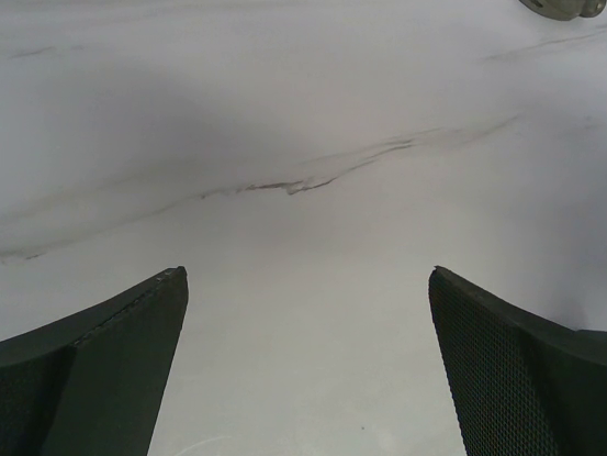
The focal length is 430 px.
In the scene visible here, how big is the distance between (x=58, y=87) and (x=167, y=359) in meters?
0.158

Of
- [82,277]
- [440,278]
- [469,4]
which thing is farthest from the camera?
[469,4]

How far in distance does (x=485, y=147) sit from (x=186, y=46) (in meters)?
0.208

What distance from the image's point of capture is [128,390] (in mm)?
108

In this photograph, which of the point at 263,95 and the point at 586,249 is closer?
the point at 263,95

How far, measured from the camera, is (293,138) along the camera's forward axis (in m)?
0.251

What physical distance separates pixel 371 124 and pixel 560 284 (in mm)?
181

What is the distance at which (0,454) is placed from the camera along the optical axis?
0.225 feet

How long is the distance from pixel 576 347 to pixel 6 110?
243 millimetres

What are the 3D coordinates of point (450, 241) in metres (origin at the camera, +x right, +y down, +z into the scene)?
(0.096, 0.008, 0.278)

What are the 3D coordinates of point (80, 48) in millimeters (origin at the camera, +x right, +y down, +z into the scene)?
(-115, -92, 218)

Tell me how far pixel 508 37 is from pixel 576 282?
0.625 feet

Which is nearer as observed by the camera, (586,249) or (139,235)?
(139,235)

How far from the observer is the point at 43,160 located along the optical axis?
20.6 cm

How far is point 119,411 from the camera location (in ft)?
0.339

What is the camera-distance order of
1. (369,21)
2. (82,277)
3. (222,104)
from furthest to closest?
(369,21), (222,104), (82,277)

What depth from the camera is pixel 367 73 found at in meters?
0.274

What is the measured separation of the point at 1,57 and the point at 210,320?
0.538 ft

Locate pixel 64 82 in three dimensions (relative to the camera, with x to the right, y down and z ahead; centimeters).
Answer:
(-12.0, -7.3, 21.4)

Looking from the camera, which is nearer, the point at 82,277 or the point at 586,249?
the point at 82,277

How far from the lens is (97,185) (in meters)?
0.213

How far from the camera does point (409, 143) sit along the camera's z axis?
0.277m

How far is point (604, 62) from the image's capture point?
0.355 m
